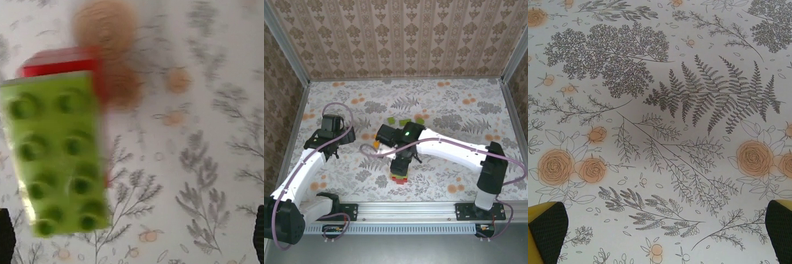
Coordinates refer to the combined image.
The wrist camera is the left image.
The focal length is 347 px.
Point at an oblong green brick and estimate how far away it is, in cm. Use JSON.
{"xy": [55, 149], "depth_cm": 12.7}
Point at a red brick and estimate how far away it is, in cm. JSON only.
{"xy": [62, 63], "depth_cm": 14.8}
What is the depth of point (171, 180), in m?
0.254
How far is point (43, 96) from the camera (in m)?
0.122
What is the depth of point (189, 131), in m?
0.243
